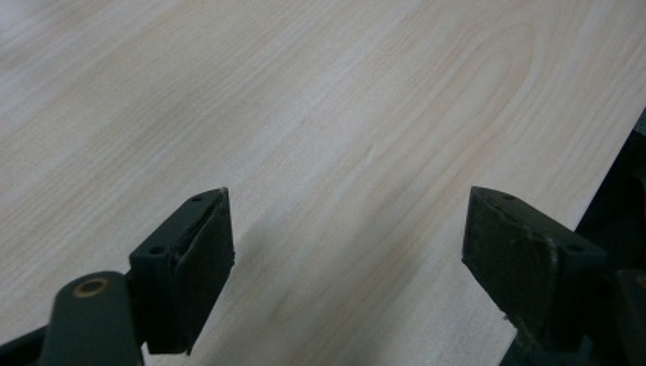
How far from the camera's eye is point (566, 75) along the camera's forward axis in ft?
0.492

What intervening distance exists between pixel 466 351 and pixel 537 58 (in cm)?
13.2

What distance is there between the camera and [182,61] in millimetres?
139

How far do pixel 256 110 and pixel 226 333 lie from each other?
0.271ft

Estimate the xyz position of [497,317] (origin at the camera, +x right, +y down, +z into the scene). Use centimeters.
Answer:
(6.1, 4.7, 11.4)

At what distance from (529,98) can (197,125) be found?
0.142m

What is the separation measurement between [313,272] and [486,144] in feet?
0.287

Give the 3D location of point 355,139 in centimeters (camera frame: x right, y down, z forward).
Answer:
(1.3, -1.7, 13.2)

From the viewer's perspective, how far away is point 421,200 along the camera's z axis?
4.97 inches

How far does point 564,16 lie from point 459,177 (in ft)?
0.355

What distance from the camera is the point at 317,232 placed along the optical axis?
0.393ft

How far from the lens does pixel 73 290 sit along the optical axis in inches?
2.40

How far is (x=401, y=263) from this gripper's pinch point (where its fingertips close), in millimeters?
28

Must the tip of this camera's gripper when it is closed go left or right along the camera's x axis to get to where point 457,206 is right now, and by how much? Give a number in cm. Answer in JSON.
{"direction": "right", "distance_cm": 4.2}

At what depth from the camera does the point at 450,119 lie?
0.138 m

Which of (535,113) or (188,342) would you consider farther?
(535,113)

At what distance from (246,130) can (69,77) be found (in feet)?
0.249

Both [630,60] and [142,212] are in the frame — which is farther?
[630,60]

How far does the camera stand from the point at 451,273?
11.8 cm

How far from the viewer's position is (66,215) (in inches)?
4.56

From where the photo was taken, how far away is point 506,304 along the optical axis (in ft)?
0.252

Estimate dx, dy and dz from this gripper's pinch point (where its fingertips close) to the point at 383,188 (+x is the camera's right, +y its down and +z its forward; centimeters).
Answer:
(1.3, -0.6, 1.3)

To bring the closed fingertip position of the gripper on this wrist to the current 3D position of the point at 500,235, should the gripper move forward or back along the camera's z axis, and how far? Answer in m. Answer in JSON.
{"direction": "back", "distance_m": 0.035}

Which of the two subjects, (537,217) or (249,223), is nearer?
(537,217)

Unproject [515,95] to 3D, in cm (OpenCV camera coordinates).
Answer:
(8.5, -3.9, 14.5)

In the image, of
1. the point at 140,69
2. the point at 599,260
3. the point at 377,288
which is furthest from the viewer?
the point at 140,69

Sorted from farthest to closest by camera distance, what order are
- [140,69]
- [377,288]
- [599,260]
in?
[140,69] > [377,288] > [599,260]
